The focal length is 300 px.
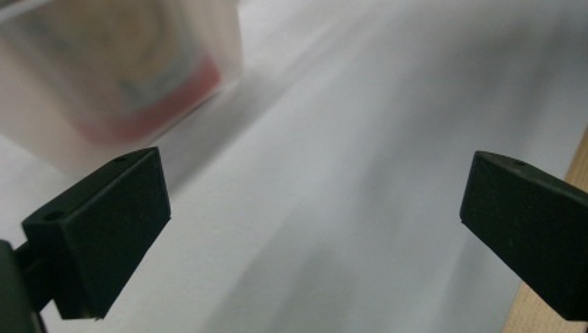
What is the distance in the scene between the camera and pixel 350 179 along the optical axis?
0.530 ft

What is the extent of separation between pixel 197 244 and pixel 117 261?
0.09 m

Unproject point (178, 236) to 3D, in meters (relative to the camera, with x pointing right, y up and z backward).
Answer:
(-0.058, -0.035, -0.150)

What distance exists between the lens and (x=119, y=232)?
0.06 metres

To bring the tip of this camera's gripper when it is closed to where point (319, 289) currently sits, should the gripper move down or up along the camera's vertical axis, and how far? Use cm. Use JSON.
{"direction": "down", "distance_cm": 5.2}

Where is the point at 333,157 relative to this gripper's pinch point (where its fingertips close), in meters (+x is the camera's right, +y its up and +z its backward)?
(0.012, 0.007, -0.059)

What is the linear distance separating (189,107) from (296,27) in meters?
0.12

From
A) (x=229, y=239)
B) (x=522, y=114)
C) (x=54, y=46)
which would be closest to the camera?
(x=54, y=46)

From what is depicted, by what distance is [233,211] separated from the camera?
0.512 ft

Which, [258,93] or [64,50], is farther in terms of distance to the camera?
[258,93]

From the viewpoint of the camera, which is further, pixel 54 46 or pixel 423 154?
pixel 423 154

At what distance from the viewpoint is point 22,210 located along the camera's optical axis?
6.53 inches

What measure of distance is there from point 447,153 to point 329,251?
0.286 ft

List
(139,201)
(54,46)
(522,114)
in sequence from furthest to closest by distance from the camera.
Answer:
(522,114) → (54,46) → (139,201)

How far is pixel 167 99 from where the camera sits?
6.75 inches

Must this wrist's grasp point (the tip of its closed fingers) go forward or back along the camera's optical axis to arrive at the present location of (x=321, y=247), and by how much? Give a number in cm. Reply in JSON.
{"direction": "forward", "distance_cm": 3.1}

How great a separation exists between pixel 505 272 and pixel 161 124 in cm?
19.2

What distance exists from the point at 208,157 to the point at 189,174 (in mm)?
15

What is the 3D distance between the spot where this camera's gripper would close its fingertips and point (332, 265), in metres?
0.05

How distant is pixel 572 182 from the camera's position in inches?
5.98

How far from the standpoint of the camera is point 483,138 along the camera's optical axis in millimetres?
171

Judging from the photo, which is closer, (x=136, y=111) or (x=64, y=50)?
(x=64, y=50)

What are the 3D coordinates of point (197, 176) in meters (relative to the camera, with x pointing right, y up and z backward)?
(-0.054, -0.006, -0.170)

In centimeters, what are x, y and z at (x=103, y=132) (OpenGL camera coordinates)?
(-9.7, 1.7, -15.3)

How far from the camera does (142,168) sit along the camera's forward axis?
7.0cm

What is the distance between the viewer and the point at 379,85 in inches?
7.88

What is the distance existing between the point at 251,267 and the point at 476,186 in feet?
0.32
